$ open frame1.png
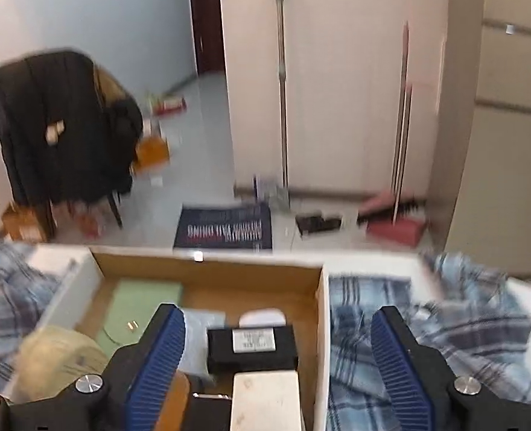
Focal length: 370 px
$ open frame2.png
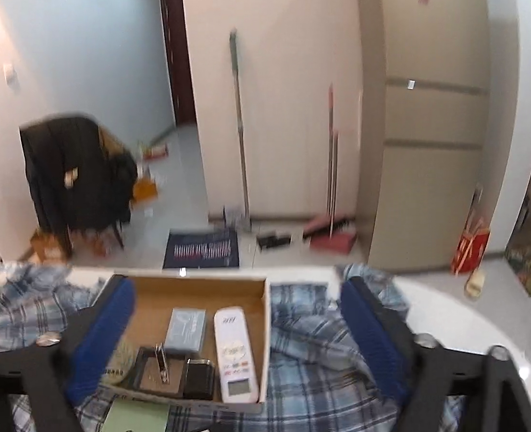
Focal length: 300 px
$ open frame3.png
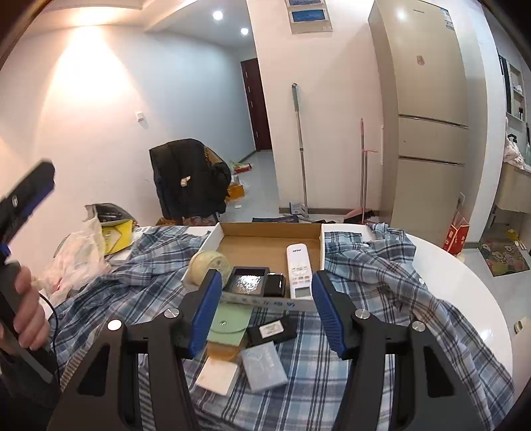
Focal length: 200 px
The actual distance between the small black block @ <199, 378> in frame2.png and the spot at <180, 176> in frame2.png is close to 256.8 centimeters.
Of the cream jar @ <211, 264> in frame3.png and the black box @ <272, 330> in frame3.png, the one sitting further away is the cream jar.
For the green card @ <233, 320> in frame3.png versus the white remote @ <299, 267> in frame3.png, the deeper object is the white remote.
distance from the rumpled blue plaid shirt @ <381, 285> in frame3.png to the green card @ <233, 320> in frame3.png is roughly 24.9 centimeters
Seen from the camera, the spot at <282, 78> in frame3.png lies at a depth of 132.8 centimeters.
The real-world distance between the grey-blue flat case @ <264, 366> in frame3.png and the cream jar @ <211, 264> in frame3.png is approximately 18.4 centimeters.
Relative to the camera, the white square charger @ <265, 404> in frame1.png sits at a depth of 22.4 centimeters.
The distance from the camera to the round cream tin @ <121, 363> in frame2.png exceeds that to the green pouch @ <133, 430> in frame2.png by 6.8 centimeters.
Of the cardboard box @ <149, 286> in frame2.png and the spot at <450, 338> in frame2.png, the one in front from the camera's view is the spot at <450, 338> in frame2.png.
